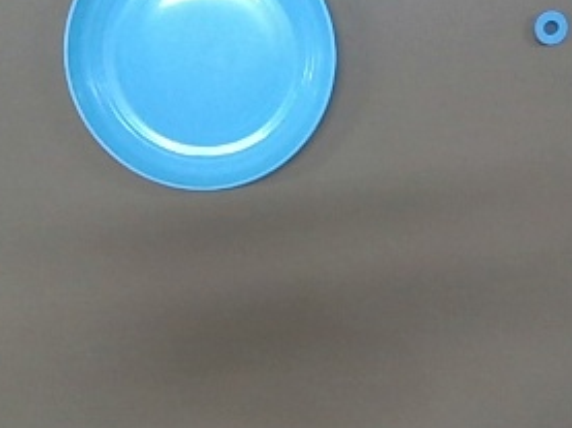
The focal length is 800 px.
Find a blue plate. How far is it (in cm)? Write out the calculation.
Location: (201, 40)
Edges: (65, 53), (335, 53)
Apparent size = 335 − 65 = 270 px
Actual size ≈ 19.8 cm
Distance = focal length × actual size ÷ apparent size = 800 × 19.8 ÷ 270 = 58.7 cm
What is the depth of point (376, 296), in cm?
64.2
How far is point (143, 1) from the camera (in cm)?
59.2
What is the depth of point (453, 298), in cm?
64.2
